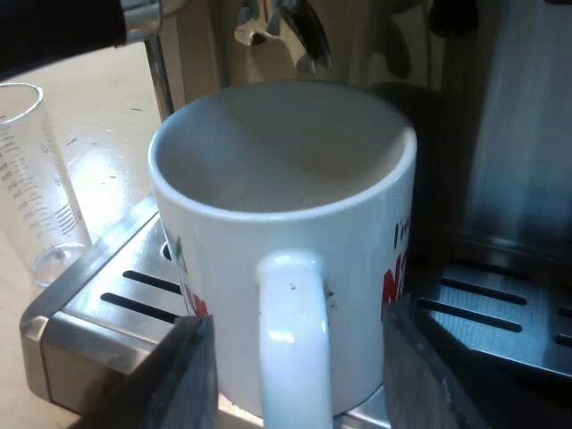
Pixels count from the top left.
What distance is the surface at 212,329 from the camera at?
The depth is 125 millimetres.
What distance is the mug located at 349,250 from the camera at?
The depth is 150 millimetres.
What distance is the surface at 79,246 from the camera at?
The depth is 337 millimetres.
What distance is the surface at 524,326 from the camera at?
The depth is 224 millimetres.
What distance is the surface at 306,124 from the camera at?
The depth is 200 millimetres.
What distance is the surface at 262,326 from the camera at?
The depth is 130 millimetres.
